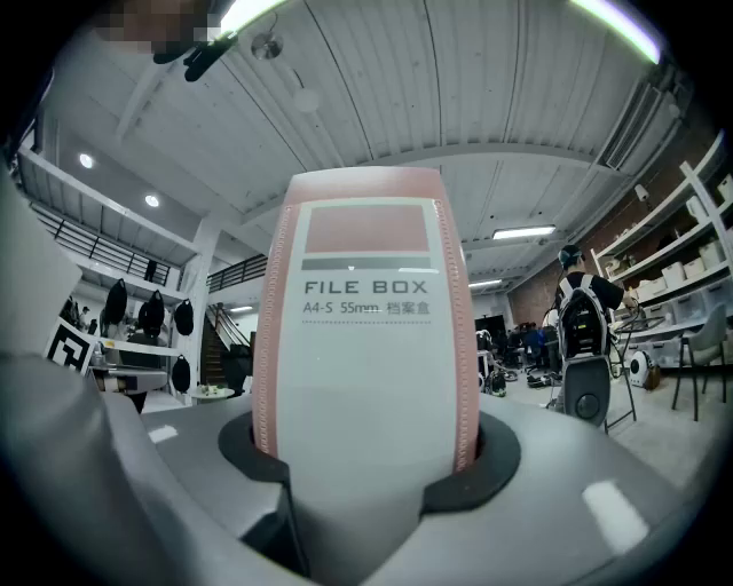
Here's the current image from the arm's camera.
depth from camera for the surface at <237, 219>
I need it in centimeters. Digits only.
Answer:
198.9
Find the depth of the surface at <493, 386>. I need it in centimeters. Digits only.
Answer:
223.9
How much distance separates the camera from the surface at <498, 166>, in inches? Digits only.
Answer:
59.6
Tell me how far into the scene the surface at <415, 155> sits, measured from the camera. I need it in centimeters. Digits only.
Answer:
144.7
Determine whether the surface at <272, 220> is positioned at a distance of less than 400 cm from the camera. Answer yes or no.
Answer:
yes
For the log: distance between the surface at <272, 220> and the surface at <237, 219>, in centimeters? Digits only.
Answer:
49.7
